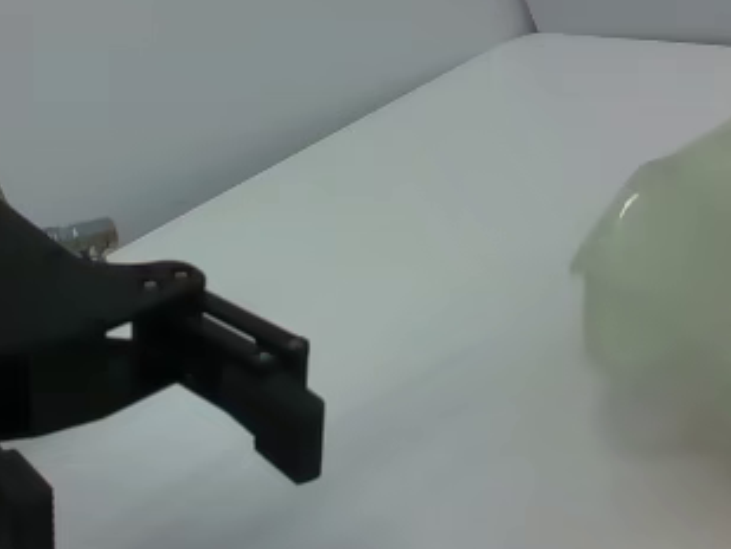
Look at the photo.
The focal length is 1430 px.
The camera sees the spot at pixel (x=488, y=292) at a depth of 0.61 meters.
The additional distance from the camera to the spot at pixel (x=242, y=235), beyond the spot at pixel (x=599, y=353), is 0.37 meters.
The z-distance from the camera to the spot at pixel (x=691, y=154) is 0.51 meters.
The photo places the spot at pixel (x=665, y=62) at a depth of 0.78 meters.
